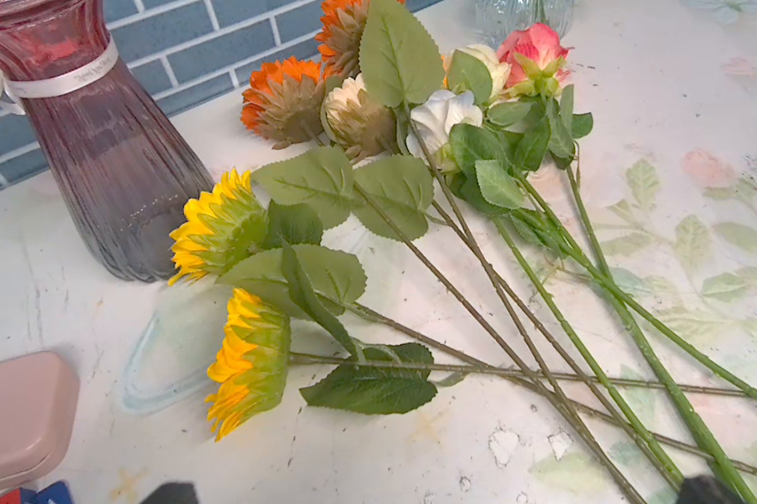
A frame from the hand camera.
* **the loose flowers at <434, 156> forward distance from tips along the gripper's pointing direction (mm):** 313
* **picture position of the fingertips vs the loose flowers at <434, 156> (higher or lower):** lower
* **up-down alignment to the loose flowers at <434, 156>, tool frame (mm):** down: 65
